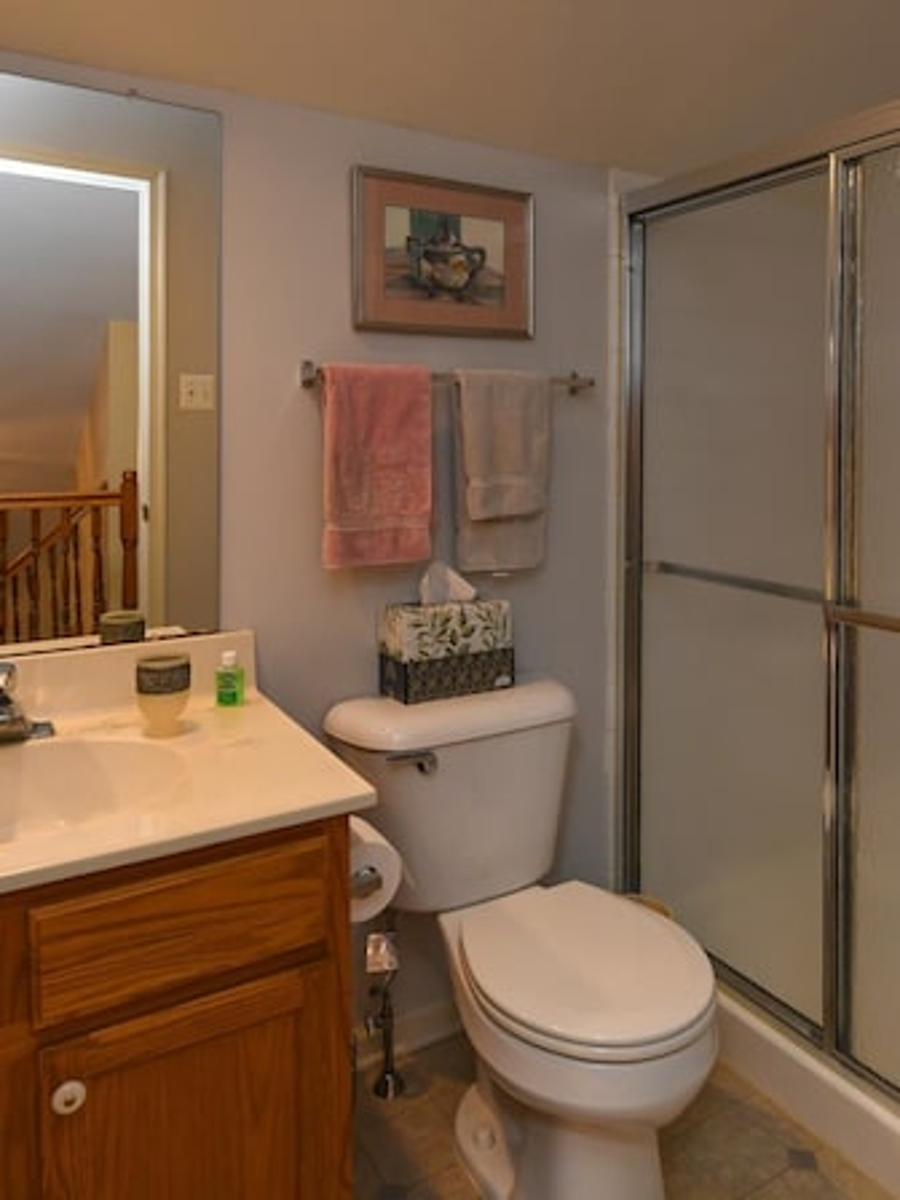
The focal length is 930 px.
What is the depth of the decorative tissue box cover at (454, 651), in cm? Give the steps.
Opposite edges: (378, 651), (514, 651)
Physical span ≈ 26.4 cm
Span in the image = 514 - 378 = 136 px
Depth = focal length · physical span / span in the image = 930 · 26.4 / 136 = 180.5 cm
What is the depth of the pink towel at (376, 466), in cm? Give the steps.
Opposite edges: (376, 365), (375, 568)
Physical span ≈ 37.9 cm
Span in the image = √((376 - 375)² + (568 - 365)²) = 203 px
Depth = focal length · physical span / span in the image = 930 · 37.9 / 203 = 173.6 cm
